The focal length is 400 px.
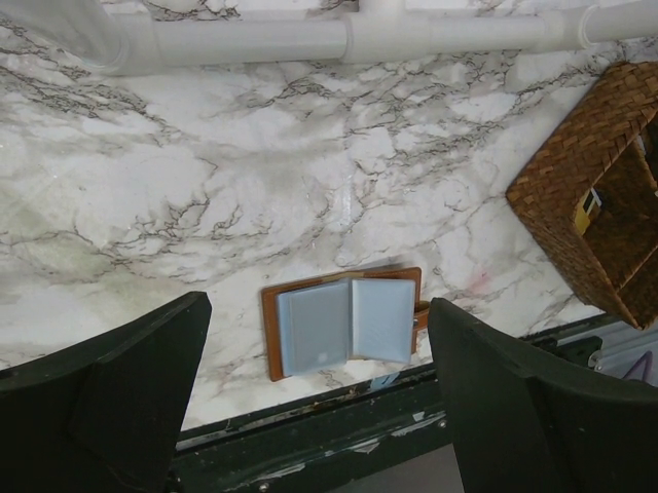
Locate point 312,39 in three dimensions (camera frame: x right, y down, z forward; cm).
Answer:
(-1.4, -15.1, 28.5)

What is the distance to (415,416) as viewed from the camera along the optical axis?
51.0 cm

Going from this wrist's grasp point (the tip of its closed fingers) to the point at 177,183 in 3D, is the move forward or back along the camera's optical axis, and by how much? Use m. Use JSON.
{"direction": "forward", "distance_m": 0.153}

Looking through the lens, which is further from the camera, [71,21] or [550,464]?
[71,21]

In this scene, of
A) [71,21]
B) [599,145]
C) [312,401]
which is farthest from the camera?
[312,401]

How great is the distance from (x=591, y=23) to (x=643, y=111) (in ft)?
0.301

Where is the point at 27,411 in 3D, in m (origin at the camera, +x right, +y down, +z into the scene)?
(-0.047, 0.024, 0.061)

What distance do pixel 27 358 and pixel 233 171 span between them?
0.706ft

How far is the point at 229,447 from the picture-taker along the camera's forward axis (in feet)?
1.366

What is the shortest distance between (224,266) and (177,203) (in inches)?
2.57

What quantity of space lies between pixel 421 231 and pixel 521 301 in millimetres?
199

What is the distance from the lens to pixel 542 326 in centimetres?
54.2

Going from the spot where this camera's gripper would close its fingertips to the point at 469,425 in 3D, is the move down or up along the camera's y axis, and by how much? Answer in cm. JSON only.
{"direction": "down", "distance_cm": 2.5}

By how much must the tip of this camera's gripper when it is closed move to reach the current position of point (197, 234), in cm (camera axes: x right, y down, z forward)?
(-10.1, -3.2, 17.3)

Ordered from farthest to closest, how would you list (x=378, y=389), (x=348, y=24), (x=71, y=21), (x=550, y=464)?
(x=378, y=389) > (x=348, y=24) > (x=71, y=21) > (x=550, y=464)

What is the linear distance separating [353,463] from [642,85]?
0.508 meters

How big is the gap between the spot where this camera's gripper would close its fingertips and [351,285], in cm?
23.6

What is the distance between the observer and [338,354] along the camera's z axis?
1.328 feet

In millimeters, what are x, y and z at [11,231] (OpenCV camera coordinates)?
(-219, -14, 273)

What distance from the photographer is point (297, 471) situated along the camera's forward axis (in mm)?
461

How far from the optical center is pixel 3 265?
0.912ft

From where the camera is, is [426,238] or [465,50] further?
[426,238]

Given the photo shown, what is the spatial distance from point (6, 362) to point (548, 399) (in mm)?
373

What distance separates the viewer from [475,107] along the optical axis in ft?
1.235

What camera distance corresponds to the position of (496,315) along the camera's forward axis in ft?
1.630

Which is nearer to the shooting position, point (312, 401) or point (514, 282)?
point (312, 401)

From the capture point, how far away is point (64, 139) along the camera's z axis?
0.870 ft
